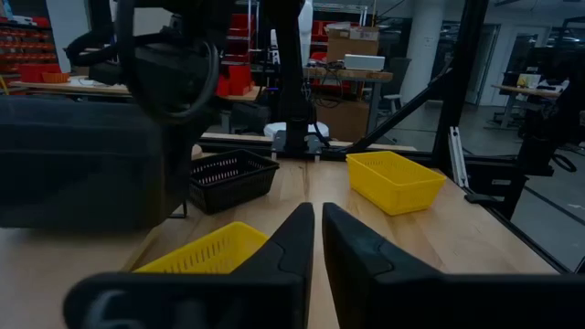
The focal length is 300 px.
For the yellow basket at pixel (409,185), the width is 6.7 in.
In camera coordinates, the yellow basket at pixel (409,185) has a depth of 19.2 in.
